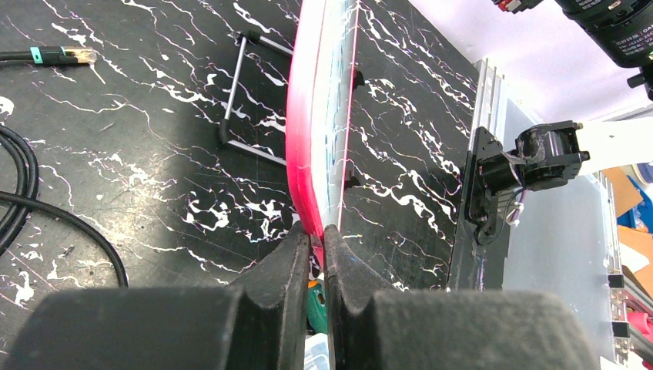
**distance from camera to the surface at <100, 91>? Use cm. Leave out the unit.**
29.3

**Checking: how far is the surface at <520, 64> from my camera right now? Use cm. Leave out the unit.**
69.2

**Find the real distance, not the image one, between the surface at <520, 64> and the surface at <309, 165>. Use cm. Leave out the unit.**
78.1

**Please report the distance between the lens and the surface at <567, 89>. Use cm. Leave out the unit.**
72.4

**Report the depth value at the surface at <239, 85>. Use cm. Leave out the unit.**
37.0

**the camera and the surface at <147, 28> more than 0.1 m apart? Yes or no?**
Yes.

